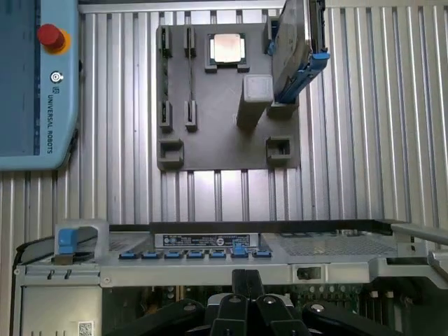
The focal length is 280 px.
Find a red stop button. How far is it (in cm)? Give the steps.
Position in the image: (50, 36)
Endpoints: (43, 45), (59, 29)
Size in pixels = √((59 − 43)² + (45 − 29)²) = 23 px
True size ≈ 2.9 cm
Depth = focal length × true size ÷ size in pixels = 280 × 2.9 ÷ 23 = 35.3 cm
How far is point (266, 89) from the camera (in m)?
0.261
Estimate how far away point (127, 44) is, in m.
0.417
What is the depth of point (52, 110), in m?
0.368
